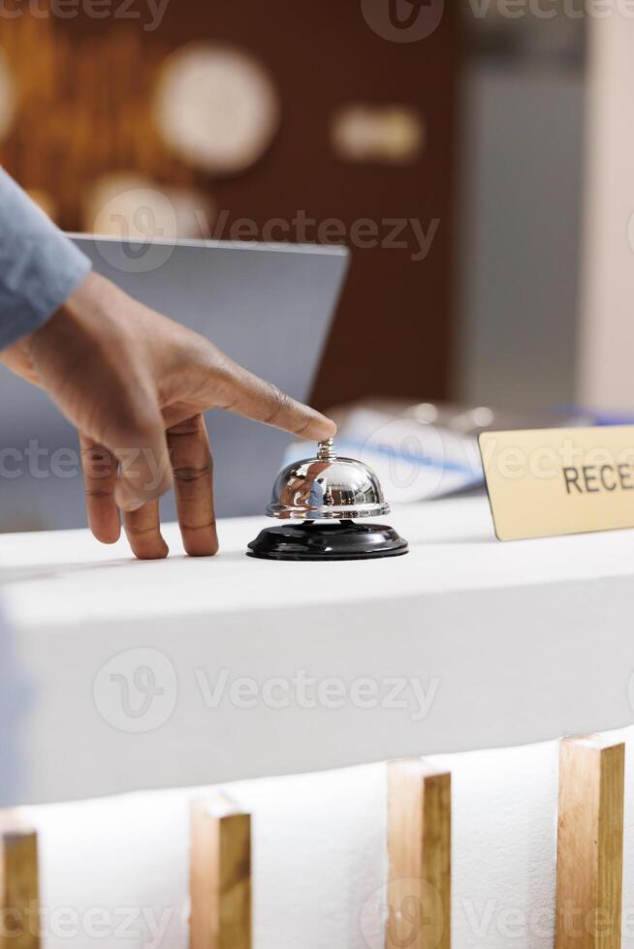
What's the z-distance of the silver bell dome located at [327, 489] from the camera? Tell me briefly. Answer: Estimated at 36.1 inches.
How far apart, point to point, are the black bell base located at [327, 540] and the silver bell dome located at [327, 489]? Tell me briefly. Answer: Roughly 1.2 inches.
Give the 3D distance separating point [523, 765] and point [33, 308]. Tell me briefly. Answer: Just about 15.4 inches.
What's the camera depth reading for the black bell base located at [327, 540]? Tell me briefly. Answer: That's 36.3 inches.
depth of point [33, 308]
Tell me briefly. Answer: Its depth is about 31.4 inches.
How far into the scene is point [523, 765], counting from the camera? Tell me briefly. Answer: Maybe 37.0 inches.
